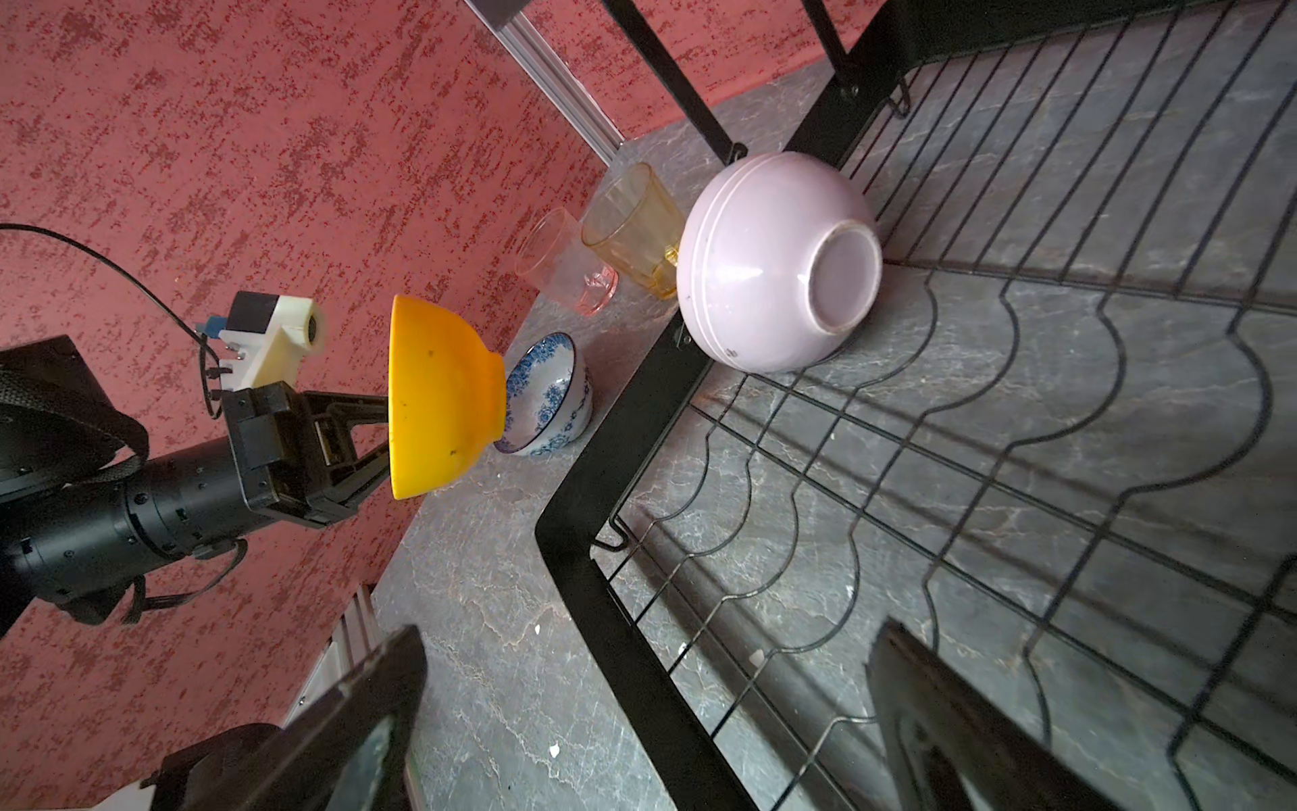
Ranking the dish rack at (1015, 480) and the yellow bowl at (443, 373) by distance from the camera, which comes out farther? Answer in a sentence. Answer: Seen from the camera, of the dish rack at (1015, 480) and the yellow bowl at (443, 373) the further one is the yellow bowl.
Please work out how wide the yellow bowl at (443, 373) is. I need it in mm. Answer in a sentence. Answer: The true width of the yellow bowl at (443, 373) is 64 mm.
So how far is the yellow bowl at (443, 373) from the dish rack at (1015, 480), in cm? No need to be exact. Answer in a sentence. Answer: Measured point to point, the yellow bowl at (443, 373) and the dish rack at (1015, 480) are 27 cm apart.
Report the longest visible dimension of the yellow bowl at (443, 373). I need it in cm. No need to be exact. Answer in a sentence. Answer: Taking its longest dimension, the yellow bowl at (443, 373) measures about 9 cm.
